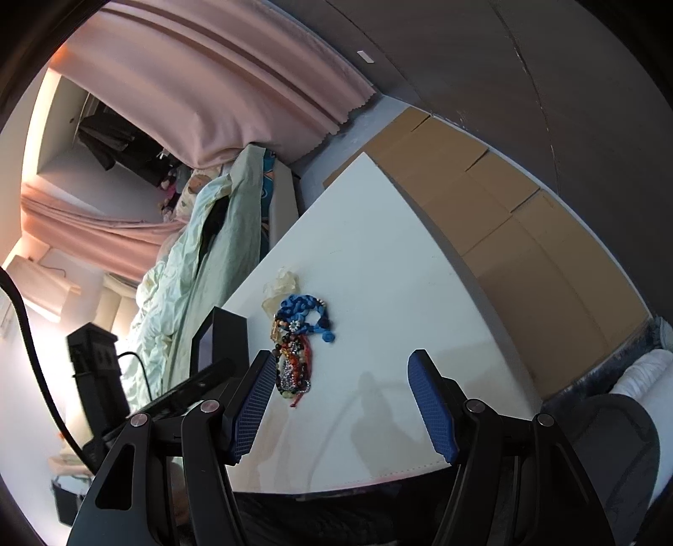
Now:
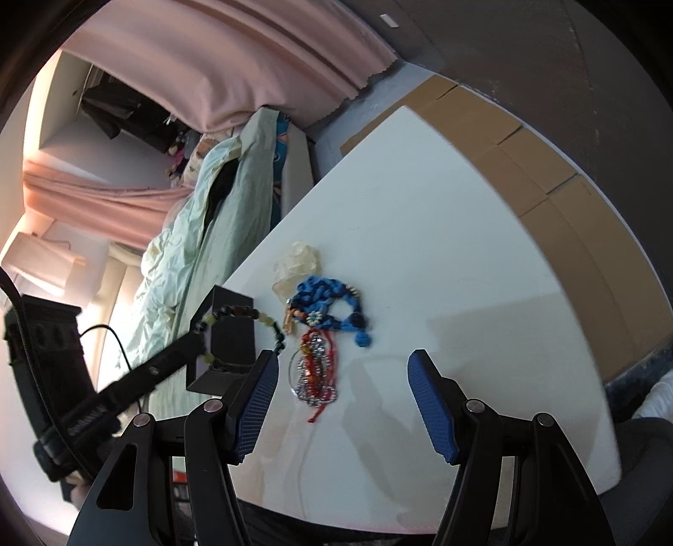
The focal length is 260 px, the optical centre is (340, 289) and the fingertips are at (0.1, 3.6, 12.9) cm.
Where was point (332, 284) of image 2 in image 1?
[306, 298]
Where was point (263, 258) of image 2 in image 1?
[254, 285]
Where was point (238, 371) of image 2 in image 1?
[234, 376]
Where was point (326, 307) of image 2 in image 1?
[303, 317]
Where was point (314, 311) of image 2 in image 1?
[294, 320]
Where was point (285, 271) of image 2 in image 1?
[272, 292]
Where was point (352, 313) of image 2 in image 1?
[320, 318]
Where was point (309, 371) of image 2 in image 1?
[290, 366]
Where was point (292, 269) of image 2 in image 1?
[277, 290]
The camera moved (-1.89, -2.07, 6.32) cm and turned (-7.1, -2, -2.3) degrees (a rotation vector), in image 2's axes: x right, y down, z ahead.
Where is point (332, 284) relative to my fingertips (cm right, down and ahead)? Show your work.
In image 1: (306, 298)
Lens distortion: small
Corrected for the turn = (306, 298) rotated by (7.1, 2, 2.3) degrees = (315, 265)
Shift in y = 265 - 284 = -19 px
Pixels from centre = 265 - 289 = -24 px
Depth = (focal length · move down - pixels from centre · move ahead) / shift = (260 · (-2.07) - (-24) · 6.32) / (-19) = (-538.2 - (-151.68)) / (-19) = -386.52 / (-19) = 20.3 cm
Right of the camera = (x - centre x) · depth / focal length = (332 - 340) · 20.3 / 260 = -0.6 cm
Down from the camera = (y - centre y) · depth / focal length = (284 - 289) · 20.3 / 260 = -0.4 cm
From the fingertips = (right, down, depth) - fingertips = (-0.6, -0.4, 20.3) - (0.1, 3.6, 12.9) = (-0.7, -4.0, 7.4) cm
Between the fingers? no
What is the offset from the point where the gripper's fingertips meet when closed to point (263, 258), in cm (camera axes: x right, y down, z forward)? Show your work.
In image 1: (254, 285)
Lens distortion: too large to triangulate
Estimated depth ≈ 35.5 cm
Right of the camera ≈ -10.9 cm
Down from the camera ≈ -4.4 cm
From the fingertips = (right, down, depth) - fingertips = (-10.9, -4.4, 35.5) - (0.1, 3.6, 12.9) = (-11.0, -8.0, 22.6) cm
Between the fingers? no
